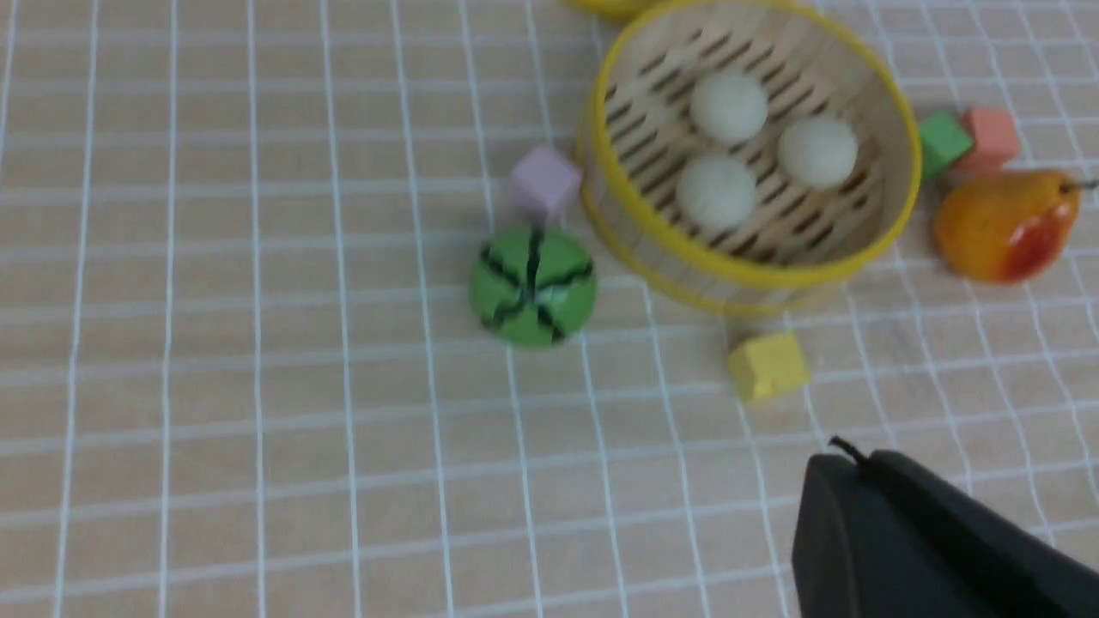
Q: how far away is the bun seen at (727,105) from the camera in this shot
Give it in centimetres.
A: Estimated at 53.3 centimetres.
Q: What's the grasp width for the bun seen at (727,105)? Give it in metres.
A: Roughly 0.051 metres.
